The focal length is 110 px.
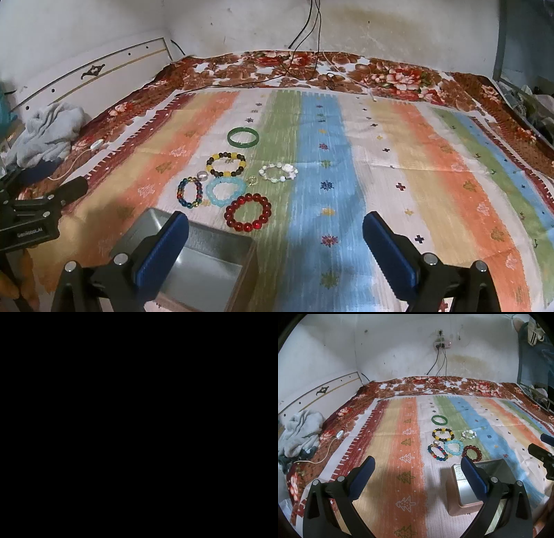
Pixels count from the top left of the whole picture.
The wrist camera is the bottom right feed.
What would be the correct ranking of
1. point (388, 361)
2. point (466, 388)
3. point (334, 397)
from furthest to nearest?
point (388, 361)
point (466, 388)
point (334, 397)

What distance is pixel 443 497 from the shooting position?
192 mm

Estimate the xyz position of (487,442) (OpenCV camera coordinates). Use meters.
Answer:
(0.262, 0.053, 0.332)

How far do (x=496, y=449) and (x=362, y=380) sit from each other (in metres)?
1.35

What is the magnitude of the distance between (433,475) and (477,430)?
0.28 metres

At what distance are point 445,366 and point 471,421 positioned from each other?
2.700 feet

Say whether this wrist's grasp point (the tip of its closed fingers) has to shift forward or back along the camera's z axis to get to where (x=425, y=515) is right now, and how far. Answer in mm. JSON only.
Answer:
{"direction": "forward", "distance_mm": 27}

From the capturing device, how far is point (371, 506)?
168mm

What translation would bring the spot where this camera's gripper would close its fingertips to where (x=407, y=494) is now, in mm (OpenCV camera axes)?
(-22, 111, 70)

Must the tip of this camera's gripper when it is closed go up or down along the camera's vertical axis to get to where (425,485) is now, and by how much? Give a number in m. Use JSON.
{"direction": "down", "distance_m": 0.099}

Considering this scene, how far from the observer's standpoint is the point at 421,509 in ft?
0.56

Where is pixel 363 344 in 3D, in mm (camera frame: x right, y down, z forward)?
(-628, -973, 816)

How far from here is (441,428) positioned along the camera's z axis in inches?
16.48

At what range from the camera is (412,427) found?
0.43m

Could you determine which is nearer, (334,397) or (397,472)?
(397,472)

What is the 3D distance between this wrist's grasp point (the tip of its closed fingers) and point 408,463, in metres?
0.16

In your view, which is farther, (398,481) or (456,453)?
(456,453)

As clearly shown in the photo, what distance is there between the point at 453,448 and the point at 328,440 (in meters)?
0.51

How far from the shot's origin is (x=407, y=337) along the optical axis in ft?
2.66

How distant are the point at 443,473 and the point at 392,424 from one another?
0.30 m

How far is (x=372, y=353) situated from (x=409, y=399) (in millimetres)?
820

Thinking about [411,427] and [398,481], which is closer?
[398,481]

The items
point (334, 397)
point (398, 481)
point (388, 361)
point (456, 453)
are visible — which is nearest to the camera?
point (398, 481)

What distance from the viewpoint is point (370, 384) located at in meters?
0.98

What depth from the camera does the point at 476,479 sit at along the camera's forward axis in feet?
0.23

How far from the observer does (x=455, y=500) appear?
0.14 m

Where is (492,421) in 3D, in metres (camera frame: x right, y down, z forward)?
(0.377, -0.031, 0.439)
